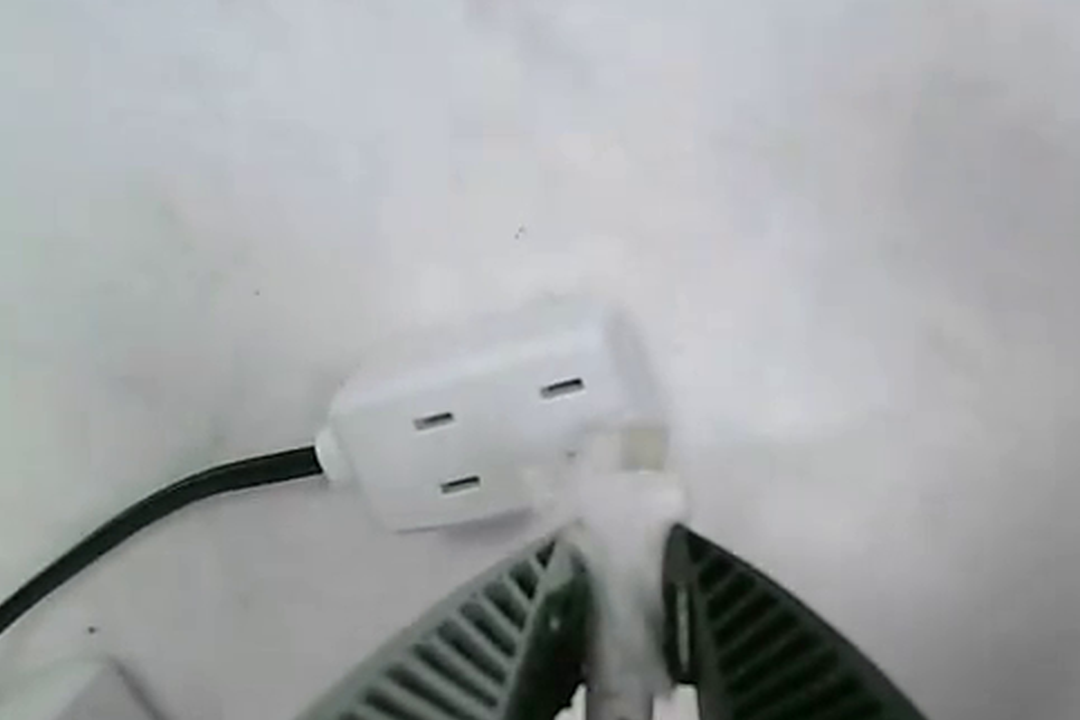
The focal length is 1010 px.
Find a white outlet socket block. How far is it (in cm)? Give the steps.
Pixel: (450, 430)
Edge pixels: (322, 463), (650, 374)
Size in pixels = sqrt((650 - 322)**2 + (463 - 374)**2) = 340 px
Actual size ~ 5.8 cm
Depth = focal length * actual size / size in pixels = 1010 * 5.8 / 340 = 17.2 cm
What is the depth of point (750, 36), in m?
0.15
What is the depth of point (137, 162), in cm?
15.4
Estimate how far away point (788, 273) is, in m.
0.16
